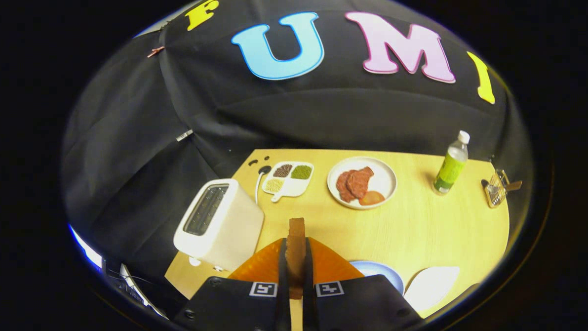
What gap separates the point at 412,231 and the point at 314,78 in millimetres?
596

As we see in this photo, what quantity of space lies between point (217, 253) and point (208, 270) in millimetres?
192

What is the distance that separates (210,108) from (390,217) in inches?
35.88

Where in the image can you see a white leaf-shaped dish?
[432,285]

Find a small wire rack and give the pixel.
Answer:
[497, 189]

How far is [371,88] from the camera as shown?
17.12 inches

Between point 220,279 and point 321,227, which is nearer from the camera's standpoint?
point 220,279

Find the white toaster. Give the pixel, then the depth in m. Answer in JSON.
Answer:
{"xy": [219, 224], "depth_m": 0.255}

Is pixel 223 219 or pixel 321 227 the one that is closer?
pixel 223 219

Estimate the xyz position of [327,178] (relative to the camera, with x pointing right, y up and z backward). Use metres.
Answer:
(0.107, -0.047, -0.508)

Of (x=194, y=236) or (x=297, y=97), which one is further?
(x=297, y=97)

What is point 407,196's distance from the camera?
14.53 inches

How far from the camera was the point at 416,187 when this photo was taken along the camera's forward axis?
1.247 feet

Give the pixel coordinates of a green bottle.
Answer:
(450, 164)

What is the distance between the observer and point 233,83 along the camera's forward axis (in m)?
0.569

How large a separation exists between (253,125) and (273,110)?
0.475 ft

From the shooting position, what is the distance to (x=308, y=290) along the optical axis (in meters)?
0.060

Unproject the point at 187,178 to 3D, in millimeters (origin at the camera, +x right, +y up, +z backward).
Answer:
(-610, -71, -780)

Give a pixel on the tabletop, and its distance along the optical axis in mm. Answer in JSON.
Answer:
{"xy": [422, 224], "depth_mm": 286}

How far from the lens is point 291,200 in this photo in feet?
1.531

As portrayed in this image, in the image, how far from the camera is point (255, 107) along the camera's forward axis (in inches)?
25.15

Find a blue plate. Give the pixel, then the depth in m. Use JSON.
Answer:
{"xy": [380, 270], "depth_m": 0.224}

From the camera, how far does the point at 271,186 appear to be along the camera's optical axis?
51.3 cm
